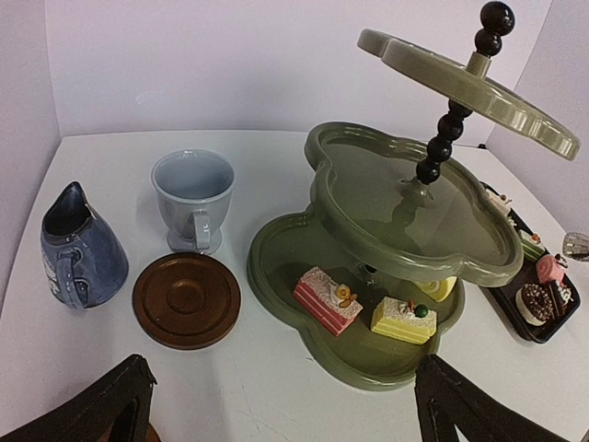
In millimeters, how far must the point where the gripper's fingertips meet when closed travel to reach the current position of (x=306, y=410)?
193

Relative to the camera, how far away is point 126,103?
0.482 meters

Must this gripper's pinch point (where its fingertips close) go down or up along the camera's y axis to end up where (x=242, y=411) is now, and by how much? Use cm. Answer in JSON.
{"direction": "down", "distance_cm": 11.5}

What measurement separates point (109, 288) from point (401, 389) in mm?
310

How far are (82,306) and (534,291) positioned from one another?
57.1 centimetres

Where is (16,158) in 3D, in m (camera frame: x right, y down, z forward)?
(-0.349, -0.073, 0.295)

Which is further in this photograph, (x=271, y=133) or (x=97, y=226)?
(x=271, y=133)

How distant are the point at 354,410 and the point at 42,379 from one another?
0.957 ft

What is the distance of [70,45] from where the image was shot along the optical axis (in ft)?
1.219

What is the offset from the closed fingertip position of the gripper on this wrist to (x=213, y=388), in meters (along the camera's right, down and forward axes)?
(-0.064, 0.099, 0.148)

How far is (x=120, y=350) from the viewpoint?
0.243m

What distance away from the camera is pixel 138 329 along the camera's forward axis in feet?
0.866

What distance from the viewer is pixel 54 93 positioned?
41.3 cm

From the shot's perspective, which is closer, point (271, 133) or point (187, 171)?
point (187, 171)

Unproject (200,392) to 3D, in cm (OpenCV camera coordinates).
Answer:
(-7.5, 15.4, 23.5)

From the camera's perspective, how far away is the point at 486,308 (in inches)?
14.39

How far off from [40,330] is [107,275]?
0.318 ft

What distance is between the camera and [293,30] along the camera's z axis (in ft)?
1.565

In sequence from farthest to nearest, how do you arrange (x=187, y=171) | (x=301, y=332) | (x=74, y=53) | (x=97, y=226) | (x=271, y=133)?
(x=271, y=133) > (x=74, y=53) > (x=187, y=171) > (x=301, y=332) > (x=97, y=226)

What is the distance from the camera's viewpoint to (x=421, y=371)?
8.9 centimetres

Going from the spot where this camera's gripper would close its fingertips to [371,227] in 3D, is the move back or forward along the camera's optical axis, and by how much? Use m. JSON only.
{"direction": "forward", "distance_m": 0.130}

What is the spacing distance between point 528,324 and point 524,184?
1.960ft

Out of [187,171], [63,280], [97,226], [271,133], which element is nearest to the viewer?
[63,280]

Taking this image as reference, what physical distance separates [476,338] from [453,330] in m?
0.039

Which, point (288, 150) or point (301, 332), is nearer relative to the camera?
point (301, 332)

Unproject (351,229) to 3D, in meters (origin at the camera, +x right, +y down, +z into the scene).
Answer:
(0.043, 0.009, 0.202)

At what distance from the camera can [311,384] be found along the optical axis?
262mm
